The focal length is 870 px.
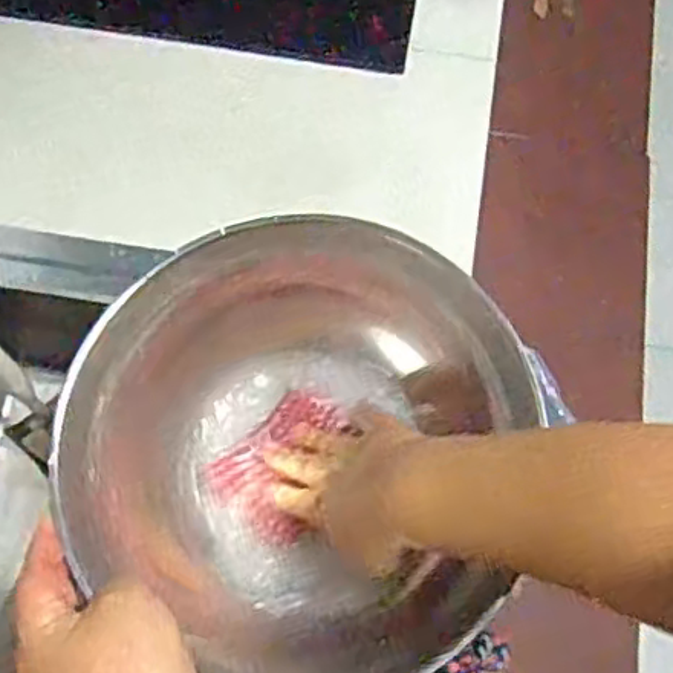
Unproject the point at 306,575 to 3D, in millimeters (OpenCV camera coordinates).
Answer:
(-19, 165, 614)

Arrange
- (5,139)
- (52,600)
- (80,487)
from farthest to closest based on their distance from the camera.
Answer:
(5,139), (80,487), (52,600)

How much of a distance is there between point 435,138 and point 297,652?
0.444 meters

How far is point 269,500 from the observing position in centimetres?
64.6

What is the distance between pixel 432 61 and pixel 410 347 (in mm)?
325

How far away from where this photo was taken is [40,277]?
73.8cm

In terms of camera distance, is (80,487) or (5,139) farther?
(5,139)

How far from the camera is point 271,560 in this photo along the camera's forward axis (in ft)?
2.051

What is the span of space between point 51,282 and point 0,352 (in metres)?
0.084

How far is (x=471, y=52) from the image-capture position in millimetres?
796

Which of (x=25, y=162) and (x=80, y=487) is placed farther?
(x=25, y=162)

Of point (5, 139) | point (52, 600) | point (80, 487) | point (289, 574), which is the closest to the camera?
point (52, 600)

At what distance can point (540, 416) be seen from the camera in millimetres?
525

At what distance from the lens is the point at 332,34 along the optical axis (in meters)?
0.817

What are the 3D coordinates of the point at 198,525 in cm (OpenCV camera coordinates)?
(-9.7, 13.4, 63.9)

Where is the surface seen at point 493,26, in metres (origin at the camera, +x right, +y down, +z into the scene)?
(0.149, -0.293, 0.801)

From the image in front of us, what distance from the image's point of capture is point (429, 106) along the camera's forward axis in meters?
0.778

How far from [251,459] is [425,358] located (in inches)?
6.13

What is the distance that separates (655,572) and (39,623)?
0.982ft

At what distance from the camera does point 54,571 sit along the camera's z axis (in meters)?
0.486

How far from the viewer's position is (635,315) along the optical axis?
60.75 inches

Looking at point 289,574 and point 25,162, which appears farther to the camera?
point 25,162

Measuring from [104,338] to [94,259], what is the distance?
21.6 centimetres
